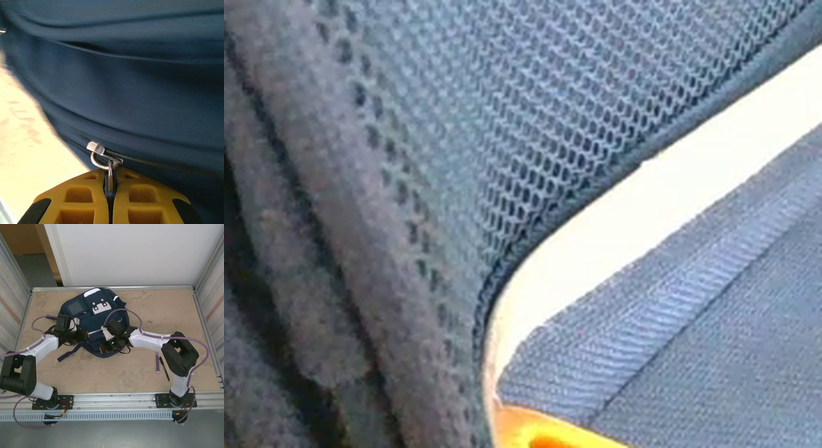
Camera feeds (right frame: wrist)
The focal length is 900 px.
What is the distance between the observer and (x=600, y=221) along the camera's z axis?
0.10 m

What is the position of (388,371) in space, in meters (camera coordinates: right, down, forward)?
(-0.010, 0.011, 0.068)

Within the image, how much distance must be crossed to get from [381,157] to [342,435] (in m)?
0.02

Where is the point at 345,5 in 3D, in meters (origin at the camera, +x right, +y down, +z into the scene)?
(-0.013, -0.016, 0.064)

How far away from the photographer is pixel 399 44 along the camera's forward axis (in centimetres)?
7.1

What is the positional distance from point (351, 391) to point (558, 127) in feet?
0.13

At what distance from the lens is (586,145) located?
10.2 cm

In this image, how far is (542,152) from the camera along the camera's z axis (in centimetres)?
9.4

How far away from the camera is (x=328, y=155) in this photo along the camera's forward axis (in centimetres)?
6.2

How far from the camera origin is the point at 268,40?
0.191 feet

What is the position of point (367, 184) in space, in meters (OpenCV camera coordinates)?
(-0.011, -0.003, 0.064)

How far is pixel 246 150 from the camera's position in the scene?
0.06 meters

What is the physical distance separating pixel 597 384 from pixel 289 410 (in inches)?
2.56

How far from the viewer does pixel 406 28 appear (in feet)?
0.23

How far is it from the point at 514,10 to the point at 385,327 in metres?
0.04

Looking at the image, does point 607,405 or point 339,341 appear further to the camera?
point 607,405

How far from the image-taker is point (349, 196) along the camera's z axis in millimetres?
64
